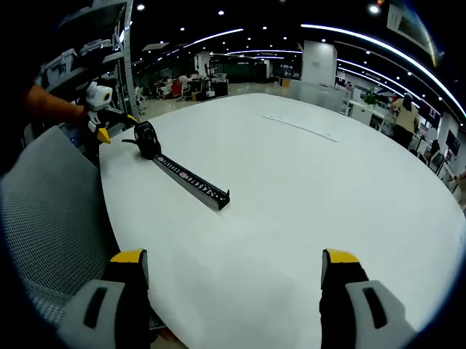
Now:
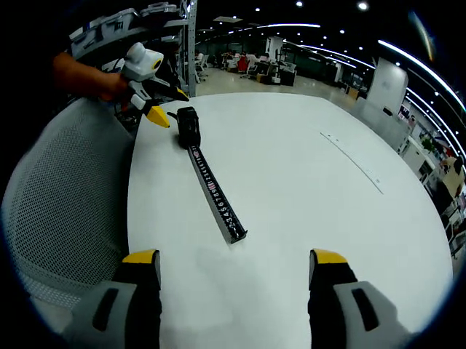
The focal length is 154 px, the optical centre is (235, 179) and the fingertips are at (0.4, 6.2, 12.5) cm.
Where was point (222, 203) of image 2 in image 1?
[198, 183]
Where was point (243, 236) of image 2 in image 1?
[228, 199]
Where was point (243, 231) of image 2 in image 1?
[225, 194]
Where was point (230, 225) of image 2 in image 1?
[212, 195]
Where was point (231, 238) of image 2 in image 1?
[218, 204]
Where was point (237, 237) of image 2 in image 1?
[223, 201]
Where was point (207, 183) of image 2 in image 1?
[178, 174]
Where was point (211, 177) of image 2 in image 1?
[180, 169]
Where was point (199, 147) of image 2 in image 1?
[161, 153]
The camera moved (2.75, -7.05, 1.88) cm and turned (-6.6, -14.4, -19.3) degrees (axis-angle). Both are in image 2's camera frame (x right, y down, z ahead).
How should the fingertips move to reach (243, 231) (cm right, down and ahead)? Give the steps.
Same point in image 1: (225, 194)
Lens distortion: small
Corrected for the turn = (225, 194) rotated by (6.6, 14.4, 19.3) degrees = (262, 179)
Parallax in y = 179 − 231 = -52 px
Pixels from centre = 179 − 179 = 0 px
Depth = (focal length × move down − pixels from centre × move ahead) / parallax = (154 × (-7.05) − 0 × 1.88) / (-52) = (-1085.7 − 0) / (-52) = -1085.7 / (-52) = 20.9 cm
Right of the camera ≈ 1.1 cm
Down from the camera ≈ 7.3 cm
From the fingertips = (right, down, depth) − fingertips = (1.1, 7.3, 20.9) − (0.4, 6.2, 12.5) = (0.7, 1.1, 8.4) cm
Between the fingers? no
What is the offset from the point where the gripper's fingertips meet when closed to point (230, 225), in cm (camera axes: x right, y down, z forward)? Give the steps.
Same point in image 1: (212, 195)
Lens distortion: small
Corrected for the turn = (212, 195) rotated by (6.6, 14.4, 19.3) degrees = (249, 175)
Parallax in y = 175 − 225 = -50 px
Pixels from centre = 175 − 179 = -4 px
Depth = (focal length × move down − pixels from centre × move ahead) / parallax = (154 × (-7.05) − (-4) × 1.88) / (-50) = (-1085.7 − (-7.52)) / (-50) = -1078.18 / (-50) = 21.6 cm
Right of the camera ≈ -0.8 cm
Down from the camera ≈ 6.6 cm
From the fingertips = (right, down, depth) − fingertips = (-0.8, 6.6, 21.6) − (0.4, 6.2, 12.5) = (-1.2, 0.4, 9.1) cm
Between the fingers? no
